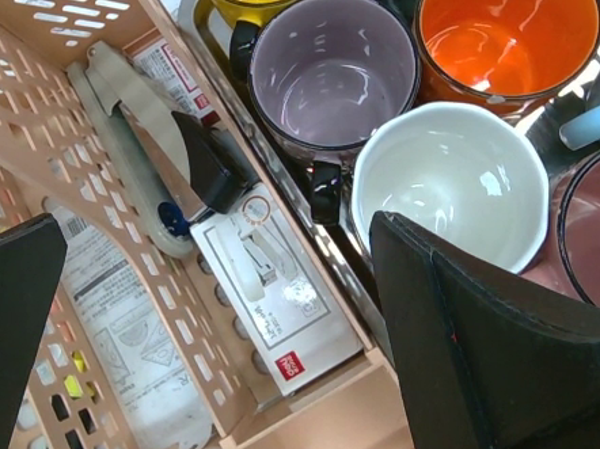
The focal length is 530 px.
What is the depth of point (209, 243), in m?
0.317
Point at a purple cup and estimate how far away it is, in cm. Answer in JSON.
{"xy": [334, 71], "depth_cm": 35.2}
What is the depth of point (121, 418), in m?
0.327
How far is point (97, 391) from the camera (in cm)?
32.6
